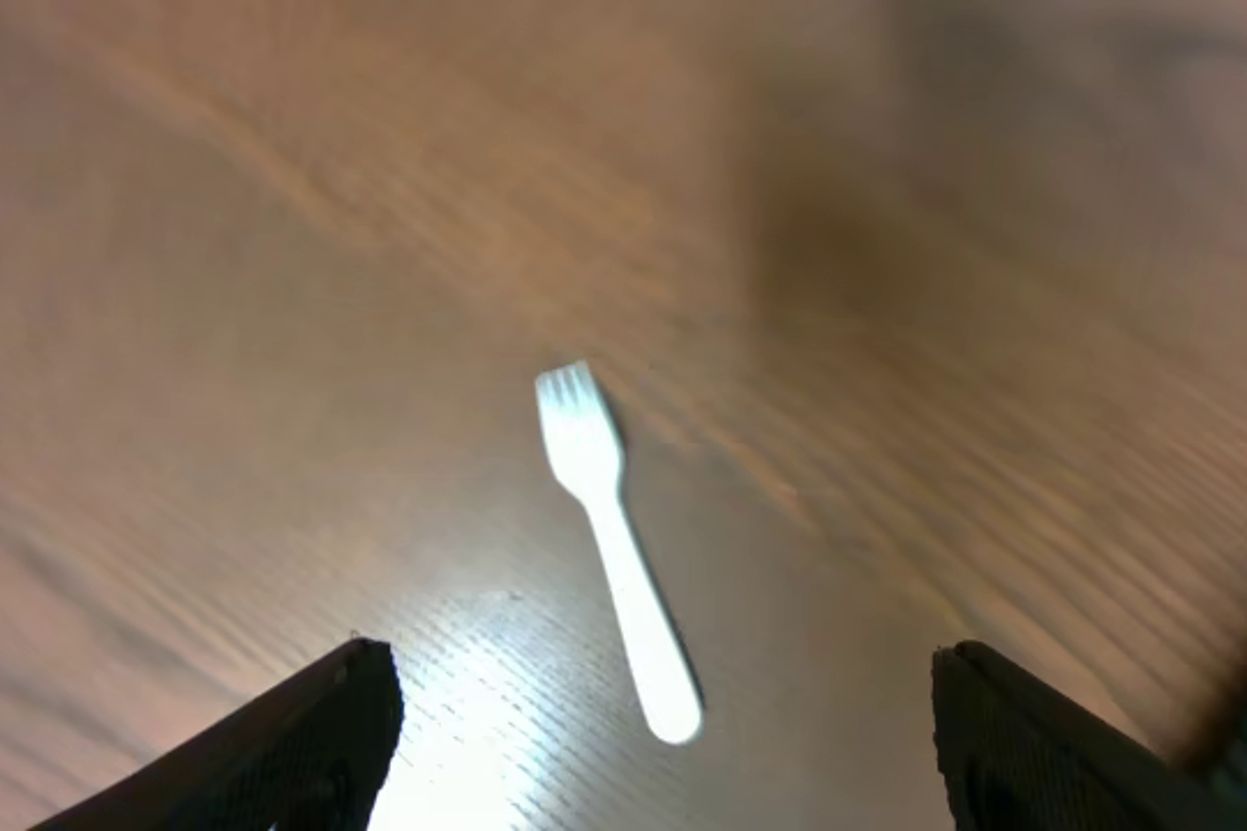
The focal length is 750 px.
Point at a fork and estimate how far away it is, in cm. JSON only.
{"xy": [585, 451], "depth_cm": 32.0}
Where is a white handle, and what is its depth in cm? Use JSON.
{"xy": [656, 659], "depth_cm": 31.5}
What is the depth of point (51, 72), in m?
0.337
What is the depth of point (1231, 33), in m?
0.326
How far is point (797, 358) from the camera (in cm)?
32.2
